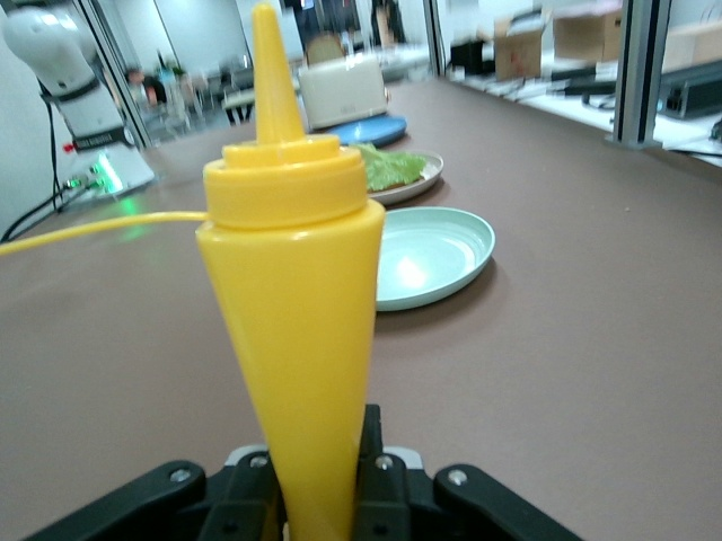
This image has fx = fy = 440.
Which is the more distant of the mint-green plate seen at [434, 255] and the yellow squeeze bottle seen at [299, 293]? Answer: mint-green plate
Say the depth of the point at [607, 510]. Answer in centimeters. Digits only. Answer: 21.8
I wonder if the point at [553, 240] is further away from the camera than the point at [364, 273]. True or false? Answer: true
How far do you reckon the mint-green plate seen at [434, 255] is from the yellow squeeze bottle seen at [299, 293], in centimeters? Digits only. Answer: 39.0
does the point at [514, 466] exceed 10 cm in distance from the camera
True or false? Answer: true
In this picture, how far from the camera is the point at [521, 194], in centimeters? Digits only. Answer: 57.3
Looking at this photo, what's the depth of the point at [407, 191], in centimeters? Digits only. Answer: 61.7
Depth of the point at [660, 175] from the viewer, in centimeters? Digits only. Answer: 53.6
